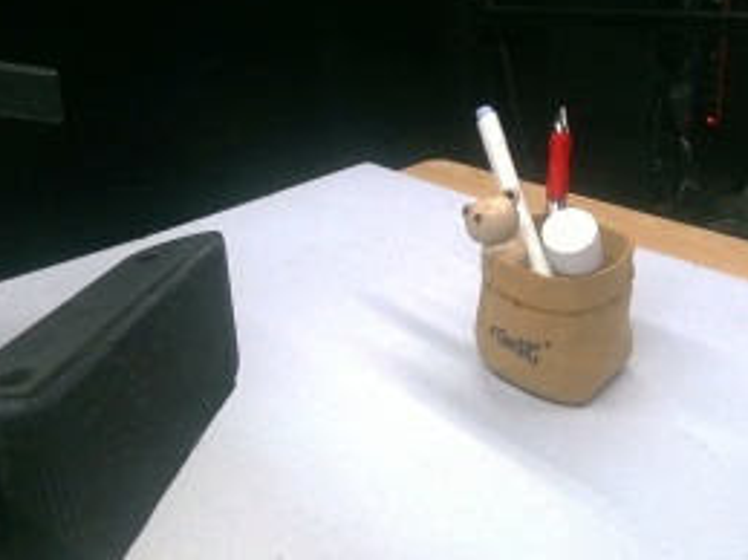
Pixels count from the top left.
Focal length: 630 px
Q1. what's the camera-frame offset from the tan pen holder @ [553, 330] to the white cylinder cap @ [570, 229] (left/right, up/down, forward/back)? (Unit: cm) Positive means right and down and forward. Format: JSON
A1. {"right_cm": 0.5, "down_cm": -4.9, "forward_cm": -2.0}

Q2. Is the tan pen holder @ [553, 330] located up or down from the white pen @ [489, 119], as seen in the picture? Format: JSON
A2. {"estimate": "down"}

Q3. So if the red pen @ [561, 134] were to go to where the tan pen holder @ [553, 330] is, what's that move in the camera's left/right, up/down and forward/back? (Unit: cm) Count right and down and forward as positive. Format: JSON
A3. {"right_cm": -1.2, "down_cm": 10.1, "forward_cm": -4.9}

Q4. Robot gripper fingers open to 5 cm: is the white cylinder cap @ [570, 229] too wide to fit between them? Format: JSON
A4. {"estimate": false}

